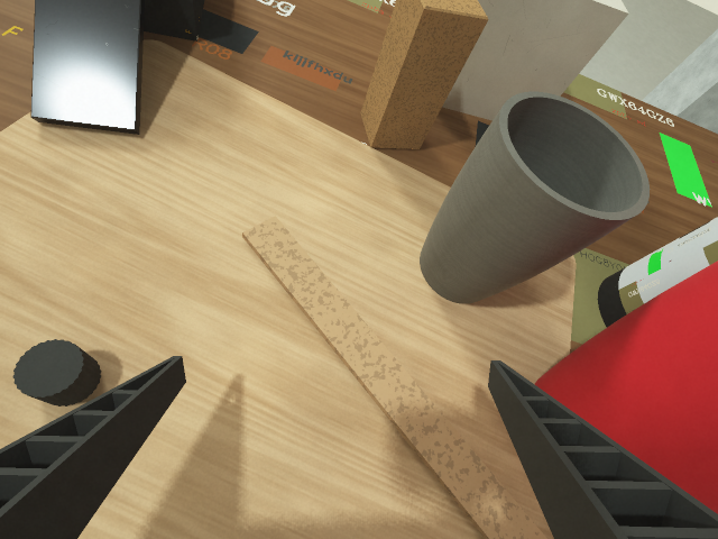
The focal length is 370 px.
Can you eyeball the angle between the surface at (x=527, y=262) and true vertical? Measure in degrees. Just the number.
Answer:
4
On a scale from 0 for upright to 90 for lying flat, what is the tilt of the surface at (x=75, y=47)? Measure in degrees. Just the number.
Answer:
61
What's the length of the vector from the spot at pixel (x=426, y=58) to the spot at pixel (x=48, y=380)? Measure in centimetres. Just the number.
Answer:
20.3
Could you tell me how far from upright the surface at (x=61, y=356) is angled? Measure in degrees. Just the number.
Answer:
90
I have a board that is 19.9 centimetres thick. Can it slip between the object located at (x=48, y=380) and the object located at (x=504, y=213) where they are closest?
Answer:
No.
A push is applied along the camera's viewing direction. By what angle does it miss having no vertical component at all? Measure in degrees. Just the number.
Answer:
58
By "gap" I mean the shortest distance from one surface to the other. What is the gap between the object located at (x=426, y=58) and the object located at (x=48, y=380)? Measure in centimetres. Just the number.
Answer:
17.8
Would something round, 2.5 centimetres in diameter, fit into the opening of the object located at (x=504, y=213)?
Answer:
Yes.
